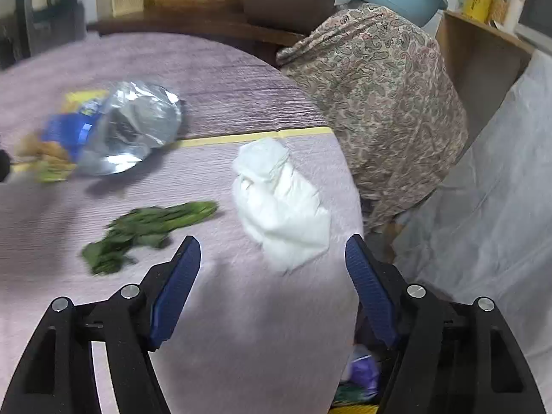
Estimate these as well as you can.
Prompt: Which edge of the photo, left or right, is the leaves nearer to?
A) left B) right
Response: A) left

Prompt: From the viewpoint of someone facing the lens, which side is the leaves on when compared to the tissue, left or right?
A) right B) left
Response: A) right

